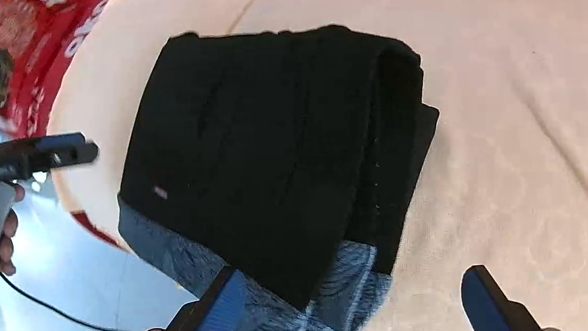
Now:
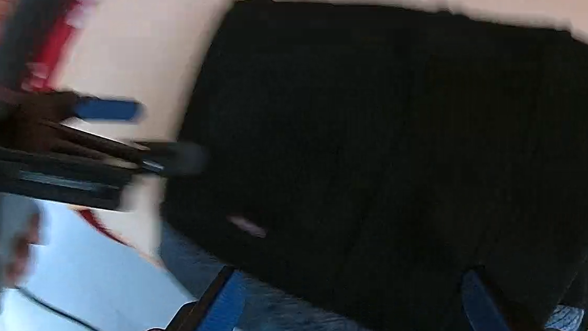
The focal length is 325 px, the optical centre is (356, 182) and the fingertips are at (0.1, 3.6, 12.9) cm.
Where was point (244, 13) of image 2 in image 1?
[174, 49]
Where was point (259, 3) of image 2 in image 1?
[187, 40]
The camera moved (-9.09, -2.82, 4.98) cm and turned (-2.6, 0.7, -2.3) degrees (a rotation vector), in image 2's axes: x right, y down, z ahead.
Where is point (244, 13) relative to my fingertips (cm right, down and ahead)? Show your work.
In image 1: (174, 49)
Lens distortion: too large to triangulate
Estimated depth ≈ 22.7 cm
Right of the camera ≈ -9.1 cm
Down from the camera ≈ -13.8 cm
Offset = (right, down, depth) − fingertips = (-9.1, -13.8, 22.7) − (0.1, 3.6, 12.9) = (-9.2, -17.4, 9.8) cm
Between the fingers? no
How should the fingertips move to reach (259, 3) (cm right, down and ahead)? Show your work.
In image 1: (187, 40)
Lens distortion: too large to triangulate
Estimated depth ≈ 22.4 cm
Right of the camera ≈ -7.8 cm
Down from the camera ≈ -14.4 cm
Offset = (right, down, depth) − fingertips = (-7.8, -14.4, 22.4) − (0.1, 3.6, 12.9) = (-7.9, -18.0, 9.5) cm
Between the fingers? no
